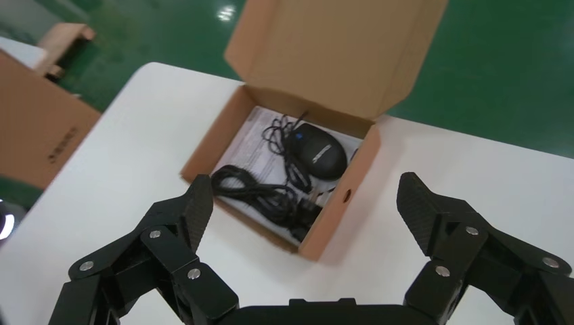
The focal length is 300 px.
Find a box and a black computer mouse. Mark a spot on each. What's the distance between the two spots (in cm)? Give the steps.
Box: pixel (325, 55), depth ≈ 40.6 cm
Black computer mouse: pixel (317, 150), depth ≈ 39.4 cm
Gap in the image plane ≈ 13.2 cm
Depth gap = 40.6 - 39.4 = 1.2 cm
Straight-line distance = √(gap in the image plane² + depth gap²) = √(13.2² + 1.2²) = 13.3 cm
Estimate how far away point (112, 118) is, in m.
0.72
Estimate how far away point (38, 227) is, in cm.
66.8
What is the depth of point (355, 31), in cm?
38.4
